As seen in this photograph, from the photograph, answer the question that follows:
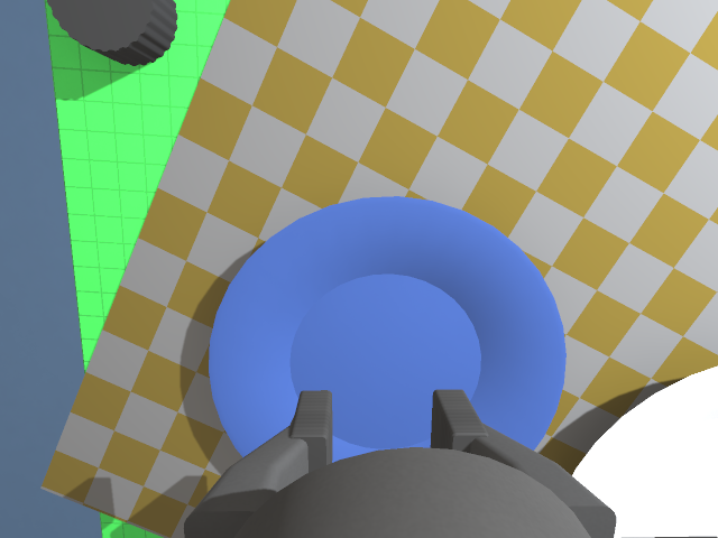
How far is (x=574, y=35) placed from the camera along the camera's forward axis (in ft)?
0.563

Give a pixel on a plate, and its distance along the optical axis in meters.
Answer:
(386, 327), 0.199 meters

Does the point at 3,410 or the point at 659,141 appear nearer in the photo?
the point at 659,141

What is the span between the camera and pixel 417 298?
0.642 ft

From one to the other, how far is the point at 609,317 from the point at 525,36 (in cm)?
14.4

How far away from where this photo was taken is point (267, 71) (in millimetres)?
175

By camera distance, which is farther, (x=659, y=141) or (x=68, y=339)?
(x=68, y=339)

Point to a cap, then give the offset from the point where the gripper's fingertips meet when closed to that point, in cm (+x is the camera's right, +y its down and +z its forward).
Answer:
(120, 27), offset (-10.2, -14.5, 3.0)

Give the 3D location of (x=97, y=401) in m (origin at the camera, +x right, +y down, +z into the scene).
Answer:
(-0.145, 0.074, 0.214)

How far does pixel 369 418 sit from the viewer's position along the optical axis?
211mm

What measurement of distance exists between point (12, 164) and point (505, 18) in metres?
1.368

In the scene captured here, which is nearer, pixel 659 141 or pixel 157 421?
pixel 659 141

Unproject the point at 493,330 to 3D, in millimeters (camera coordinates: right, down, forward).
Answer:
(68, 31, 196)

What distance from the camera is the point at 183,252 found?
195mm

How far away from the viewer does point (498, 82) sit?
6.93 inches

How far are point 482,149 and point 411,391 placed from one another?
0.129 m

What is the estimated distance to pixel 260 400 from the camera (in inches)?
7.93

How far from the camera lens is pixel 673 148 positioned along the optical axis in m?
0.182

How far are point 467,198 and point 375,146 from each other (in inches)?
2.02
